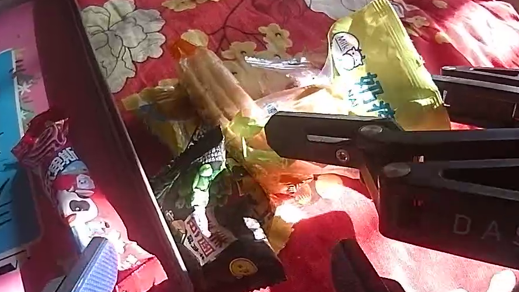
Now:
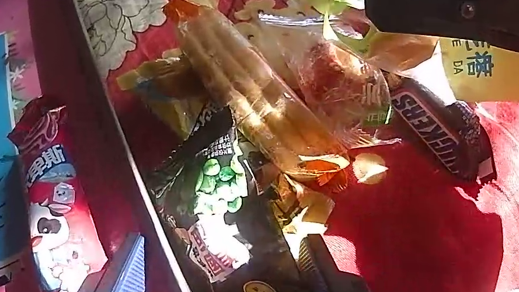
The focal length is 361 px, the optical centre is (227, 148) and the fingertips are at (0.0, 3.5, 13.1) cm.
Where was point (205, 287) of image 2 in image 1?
[196, 269]
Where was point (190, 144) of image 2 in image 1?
[186, 155]
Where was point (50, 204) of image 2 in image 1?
[76, 189]
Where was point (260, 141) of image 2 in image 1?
[243, 158]
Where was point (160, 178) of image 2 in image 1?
[158, 184]
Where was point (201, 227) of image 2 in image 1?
[196, 216]
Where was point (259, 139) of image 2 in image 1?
[242, 157]
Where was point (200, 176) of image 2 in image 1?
[196, 177]
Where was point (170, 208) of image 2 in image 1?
[168, 205]
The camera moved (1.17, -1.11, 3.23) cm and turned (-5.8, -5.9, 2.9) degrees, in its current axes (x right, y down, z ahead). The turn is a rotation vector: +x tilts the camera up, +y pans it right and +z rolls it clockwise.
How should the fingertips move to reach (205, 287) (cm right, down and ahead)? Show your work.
In image 1: (196, 269)
Lens distortion: small
Without the rotation = (196, 269) rotated by (5.8, 5.9, -2.9) degrees = (239, 230)
Parallax in y = 230 - 287 = -57 px
Pixels from centre = 230 - 148 = 82 px
Depth = (focal length * move down - pixels from centre * move ahead) / parallax = (361 * (-1.11) - 82 * 3.23) / (-57) = (-400.71 - 264.86) / (-57) = -665.57 / (-57) = 11.7 cm
Right of the camera: about -0.7 cm
Down from the camera: about 4.8 cm
Offset = (right, down, depth) - fingertips = (-0.7, 4.8, 11.7) - (0.0, 3.5, 13.1) = (-0.7, 1.3, -1.4) cm
Would the fingertips close on that exact spot? yes
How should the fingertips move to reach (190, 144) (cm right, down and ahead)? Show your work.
In image 1: (186, 155)
Lens distortion: small
Without the rotation = (186, 155) rotated by (5.8, 5.9, -2.9) degrees = (223, 120)
Parallax in x = 223 - 190 = 33 px
Pixels from centre = 223 - 227 = -4 px
Depth = (focal length * move right - pixels from centre * move ahead) / parallax = (361 * 1.17 - (-4) * 3.23) / 33 = (422.37 - (-12.92)) / 33 = 435.29 / 33 = 13.2 cm
Right of the camera = (x - centre x) * depth / focal length = (190 - 227) * 13.2 / 361 = -1.4 cm
Down from the camera = (y - centre y) * depth / focal length = (144 - 148) * 13.2 / 361 = -0.1 cm
Offset = (right, down, depth) - fingertips = (-1.4, -0.1, 13.2) - (0.0, 3.5, 13.1) = (-1.4, -3.6, 0.1) cm
Would the fingertips close on that exact spot? no
